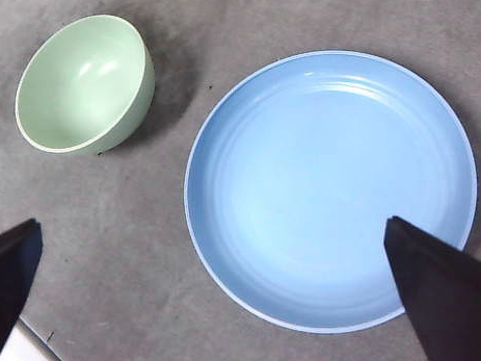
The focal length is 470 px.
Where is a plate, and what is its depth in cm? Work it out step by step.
Position in the image: (329, 189)
Endpoints: (228, 293), (428, 83)
Size in pixels = √((428 − 228)² + (293 − 83)²) = 290 px
True size ≈ 19.7 cm
Distance = focal length × true size / size in pixels = 470 × 19.7 / 290 = 31.9 cm
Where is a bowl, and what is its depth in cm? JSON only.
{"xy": [85, 83], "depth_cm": 46.8}
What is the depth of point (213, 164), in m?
0.374
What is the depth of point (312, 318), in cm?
29.8
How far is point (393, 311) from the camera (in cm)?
27.6
